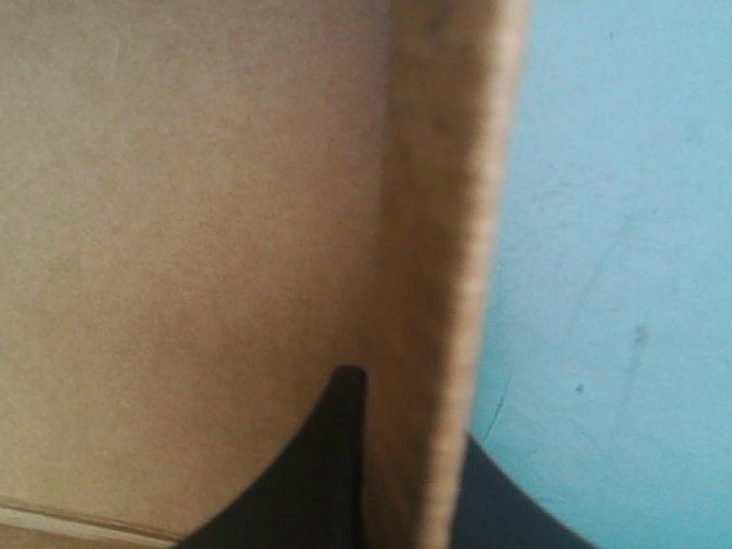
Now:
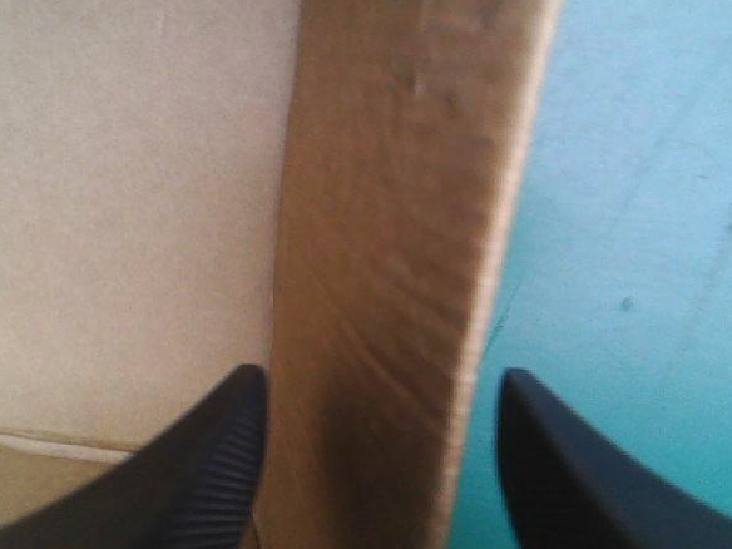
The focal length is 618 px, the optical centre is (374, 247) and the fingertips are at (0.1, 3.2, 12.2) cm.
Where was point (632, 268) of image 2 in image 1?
[580, 366]
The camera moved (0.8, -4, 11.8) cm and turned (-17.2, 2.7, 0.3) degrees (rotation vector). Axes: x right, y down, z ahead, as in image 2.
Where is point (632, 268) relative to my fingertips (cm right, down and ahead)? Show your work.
Match in image 1: (580, 366)
Lens distortion: small
Without the rotation = (580, 366) rotated by (17.2, -2.7, -0.3) degrees = (546, 177)
Disparity in y = 177 - 268 = -91 px
Pixels from centre = 177 - 247 = -70 px
Depth = (focal length * move down - pixels from centre * move ahead) / disparity = (618 * (-4) - (-70) * 11.8) / (-91) = (-2472 - (-826)) / (-91) = -1646 / (-91) = 18.1 cm
Right of the camera = (x - centre x) * depth / focal length = (632 - 374) * 18.1 / 618 = 7.6 cm
Down from the camera = (y - centre y) * depth / focal length = (268 - 247) * 18.1 / 618 = 0.6 cm
Offset = (right, down, depth) - fingertips = (7.6, 0.6, 18.1) - (0.1, 3.2, 12.2) = (7.5, -2.6, 5.9) cm
Would the fingertips close on that exact spot? no
